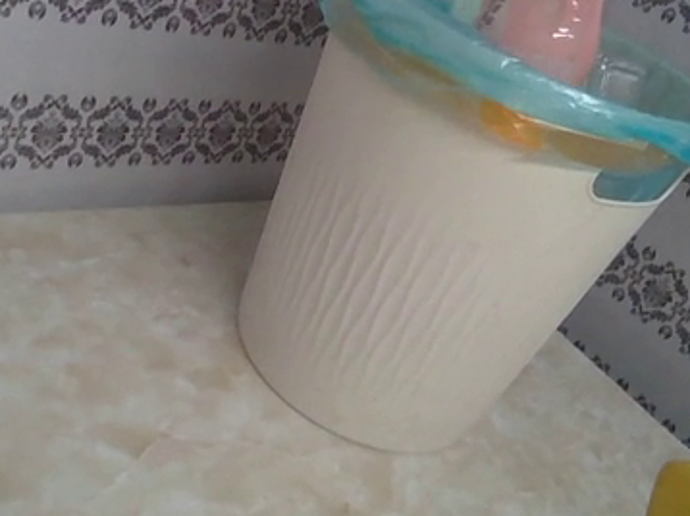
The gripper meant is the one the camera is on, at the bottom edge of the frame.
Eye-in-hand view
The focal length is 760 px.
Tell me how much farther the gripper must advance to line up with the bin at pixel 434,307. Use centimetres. Moving straight along its axis, the tool tip reaches the level of the bin at pixel 434,307 after 33.5 cm.
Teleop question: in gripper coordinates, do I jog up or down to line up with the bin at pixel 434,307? In gripper coordinates, the vertical direction toward the bin at pixel 434,307 is down.
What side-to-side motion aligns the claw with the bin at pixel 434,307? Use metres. Measured sideways from the fingers, the position of the bin at pixel 434,307 is 0.102 m to the right.
